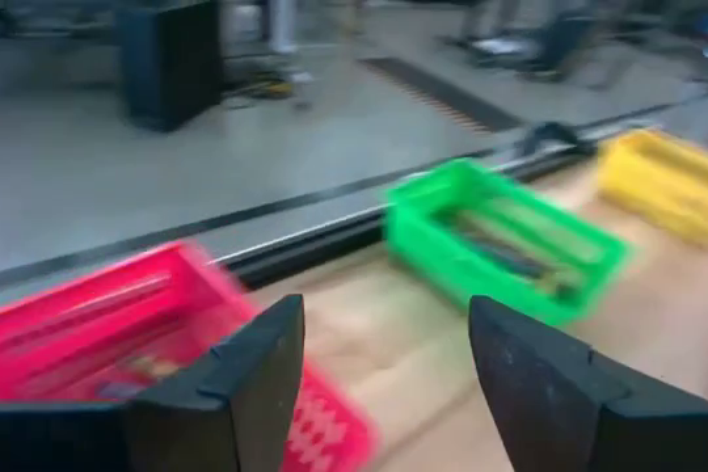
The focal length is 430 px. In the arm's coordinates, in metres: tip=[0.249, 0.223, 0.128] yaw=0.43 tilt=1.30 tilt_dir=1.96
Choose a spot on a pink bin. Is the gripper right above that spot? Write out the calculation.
Pink bin: pixel (97, 341)
Spot straight below the gripper: below the image
Error right in the image ≈ -0.128 m
Error up in the image ≈ 0.070 m
Image right, in the arm's axes = (cos(yaw), sin(yaw)) = (cos(0.43), sin(0.43)) = (0.909, 0.417)
Image up, in the arm's axes = (-sin(yaw), cos(yaw)) = (-0.417, 0.909)
Move = error right * image right + error up * image up = -0.128 * (0.909, 0.417) + 0.070 * (-0.417, 0.909) = (-0.146, 0.010) m
Target = tip + move = (0.249, 0.223) + (-0.146, 0.010) = (0.103, 0.233) m
Distance to move = sqrt((-0.146)^2 + 0.010^2) = 0.146 m
Lined up (within 0.02 m)? 0.146 >= 0.02, so no
